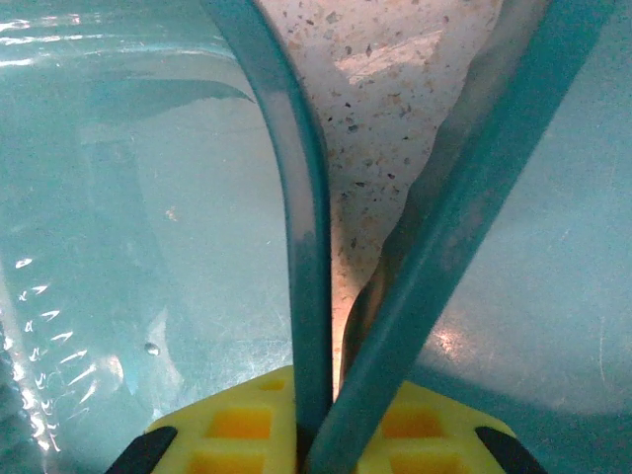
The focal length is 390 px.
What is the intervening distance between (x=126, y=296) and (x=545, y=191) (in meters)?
0.144

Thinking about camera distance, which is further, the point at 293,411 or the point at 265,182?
the point at 265,182

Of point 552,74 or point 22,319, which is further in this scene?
point 22,319

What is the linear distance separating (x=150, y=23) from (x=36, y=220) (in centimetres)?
8.4

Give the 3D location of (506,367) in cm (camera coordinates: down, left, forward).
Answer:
(4.0, -6.0, 12.2)

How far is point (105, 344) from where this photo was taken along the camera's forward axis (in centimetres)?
15.5

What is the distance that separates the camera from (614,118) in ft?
0.321

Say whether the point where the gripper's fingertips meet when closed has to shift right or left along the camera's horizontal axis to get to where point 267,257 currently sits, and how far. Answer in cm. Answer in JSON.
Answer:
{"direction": "left", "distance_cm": 1.8}

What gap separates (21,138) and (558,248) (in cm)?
17.7

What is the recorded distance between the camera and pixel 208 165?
0.396ft

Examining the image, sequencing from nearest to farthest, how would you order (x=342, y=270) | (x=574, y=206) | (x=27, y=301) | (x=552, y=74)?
(x=552, y=74) < (x=574, y=206) < (x=342, y=270) < (x=27, y=301)

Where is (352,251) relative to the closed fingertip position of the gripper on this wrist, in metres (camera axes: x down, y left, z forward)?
(-0.031, -0.010, 0.034)

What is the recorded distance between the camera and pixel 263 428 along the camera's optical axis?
0.224ft

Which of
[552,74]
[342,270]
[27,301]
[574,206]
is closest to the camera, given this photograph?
[552,74]

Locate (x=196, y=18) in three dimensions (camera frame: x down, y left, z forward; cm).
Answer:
(-6.4, 3.5, 11.0)

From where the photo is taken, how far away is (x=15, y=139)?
5.24 inches

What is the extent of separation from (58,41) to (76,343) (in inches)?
4.45

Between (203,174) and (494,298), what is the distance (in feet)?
0.319

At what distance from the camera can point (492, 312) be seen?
0.117m

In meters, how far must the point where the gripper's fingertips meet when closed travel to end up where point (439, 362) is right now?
0.048

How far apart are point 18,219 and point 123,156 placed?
54 millimetres

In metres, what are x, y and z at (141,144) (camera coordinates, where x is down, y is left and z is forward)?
(-0.031, 0.057, 0.124)

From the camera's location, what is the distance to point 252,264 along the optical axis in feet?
0.417

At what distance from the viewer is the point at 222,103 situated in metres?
0.115

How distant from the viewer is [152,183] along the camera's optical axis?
12.7 centimetres

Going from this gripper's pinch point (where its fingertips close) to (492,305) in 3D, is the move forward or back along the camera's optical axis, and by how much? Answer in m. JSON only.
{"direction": "forward", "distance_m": 0.024}
